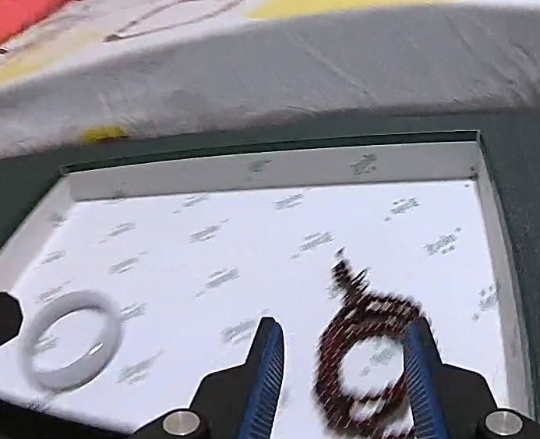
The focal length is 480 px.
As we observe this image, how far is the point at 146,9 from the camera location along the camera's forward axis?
804 millimetres

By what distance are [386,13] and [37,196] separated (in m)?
0.354

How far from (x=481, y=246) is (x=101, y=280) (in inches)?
9.28

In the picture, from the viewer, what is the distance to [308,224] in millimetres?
297

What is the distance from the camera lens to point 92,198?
15.29 inches

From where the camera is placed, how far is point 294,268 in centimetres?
27.0

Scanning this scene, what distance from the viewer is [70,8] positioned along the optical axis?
1292 mm

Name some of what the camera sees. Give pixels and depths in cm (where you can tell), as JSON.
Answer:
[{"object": "dark red bead bracelet", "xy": [368, 374]}, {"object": "white box tray", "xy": [500, 261], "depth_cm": 21.4}, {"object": "white bangle", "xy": [72, 339]}]

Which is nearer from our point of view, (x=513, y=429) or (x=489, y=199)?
(x=513, y=429)

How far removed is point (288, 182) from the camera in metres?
0.331

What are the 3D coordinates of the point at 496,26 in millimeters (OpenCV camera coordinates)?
(208, -184, 389)

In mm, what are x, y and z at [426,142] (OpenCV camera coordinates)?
(98, -49, 289)

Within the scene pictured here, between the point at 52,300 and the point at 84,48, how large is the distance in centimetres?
49.1

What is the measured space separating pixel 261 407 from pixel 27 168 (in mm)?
556

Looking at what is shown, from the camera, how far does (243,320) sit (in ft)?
0.811

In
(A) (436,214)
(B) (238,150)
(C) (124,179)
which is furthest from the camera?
(C) (124,179)

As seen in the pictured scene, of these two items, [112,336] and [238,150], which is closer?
[112,336]

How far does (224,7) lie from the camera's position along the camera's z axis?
24.33 inches
